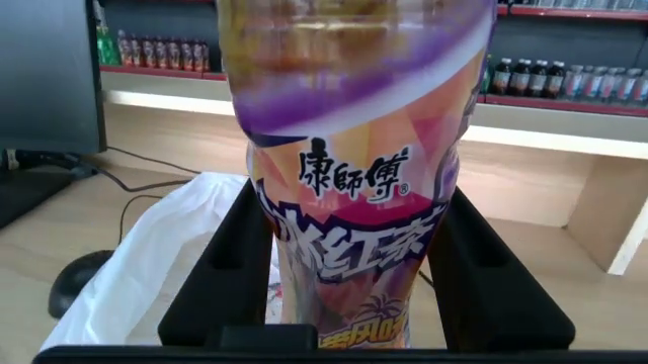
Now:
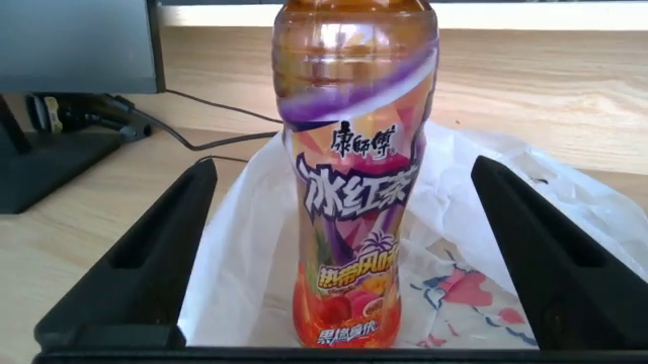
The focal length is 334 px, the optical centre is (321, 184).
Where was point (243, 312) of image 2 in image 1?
[136, 302]
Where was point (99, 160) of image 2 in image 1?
[51, 195]
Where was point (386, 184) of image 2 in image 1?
moved
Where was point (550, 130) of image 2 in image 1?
hidden
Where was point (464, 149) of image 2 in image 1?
hidden
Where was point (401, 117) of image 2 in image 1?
moved
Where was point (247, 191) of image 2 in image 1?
[142, 231]
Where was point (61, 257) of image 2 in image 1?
[15, 273]
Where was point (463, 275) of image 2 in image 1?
hidden
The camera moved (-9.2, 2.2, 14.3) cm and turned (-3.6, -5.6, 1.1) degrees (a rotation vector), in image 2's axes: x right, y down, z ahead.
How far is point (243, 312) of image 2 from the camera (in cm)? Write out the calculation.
Same point in image 1: (136, 302)
Lens distortion: small
With the camera's turn undone = (136, 302) rotated by (3.6, 5.6, -1.1) degrees = (182, 277)
Parallax in x = 182 - 243 = -61 px
Pixels from centre = 182 - 321 = -139 px
Depth = (focal length · move right - pixels from centre · move ahead) / parallax = (334 · (-9.2) - (-139) · 14.3) / (-61) = (-3072.8 - (-1987.7)) / (-61) = -1085.1 / (-61) = 17.8 cm
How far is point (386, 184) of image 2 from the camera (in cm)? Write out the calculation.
Same point in image 1: it moved, so can't triangulate
Depth by eye ≈ 12.4 cm
